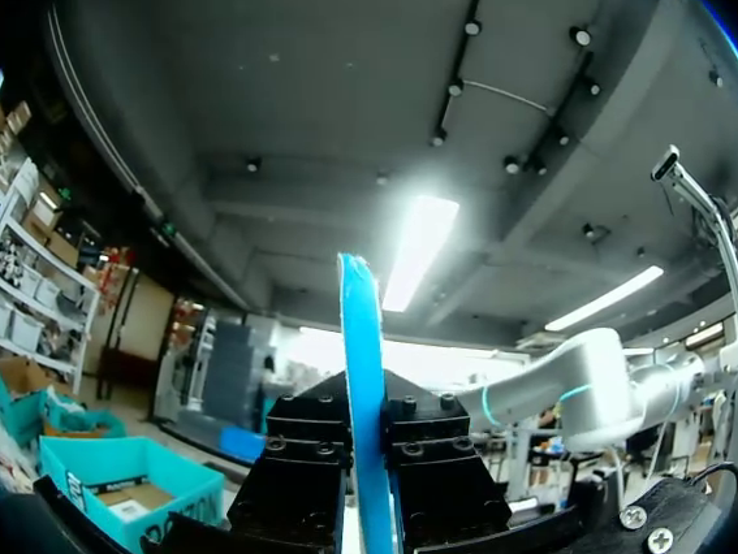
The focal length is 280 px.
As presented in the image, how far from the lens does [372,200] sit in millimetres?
2860

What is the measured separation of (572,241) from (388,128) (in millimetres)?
2580

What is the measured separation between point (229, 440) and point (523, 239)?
113.74 inches

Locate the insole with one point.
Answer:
[357,346]

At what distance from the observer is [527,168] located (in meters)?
2.034

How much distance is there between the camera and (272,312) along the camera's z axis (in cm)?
483.8

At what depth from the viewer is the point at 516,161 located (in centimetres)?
205.3

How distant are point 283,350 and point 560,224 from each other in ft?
16.121

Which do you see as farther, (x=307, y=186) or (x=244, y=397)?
(x=307, y=186)

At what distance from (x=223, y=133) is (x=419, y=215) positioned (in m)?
2.181

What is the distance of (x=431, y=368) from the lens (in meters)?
4.707

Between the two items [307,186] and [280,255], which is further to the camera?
[280,255]

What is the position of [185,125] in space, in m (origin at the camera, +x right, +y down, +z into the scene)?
(-2.029, -1.677, 2.201)

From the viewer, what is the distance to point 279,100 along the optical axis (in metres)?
1.949

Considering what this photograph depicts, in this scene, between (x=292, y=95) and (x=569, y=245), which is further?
(x=569, y=245)

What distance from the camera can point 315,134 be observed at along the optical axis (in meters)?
2.259

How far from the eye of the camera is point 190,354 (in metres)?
3.877

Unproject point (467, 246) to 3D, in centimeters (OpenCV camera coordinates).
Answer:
(104.4, -32.1, 277.0)
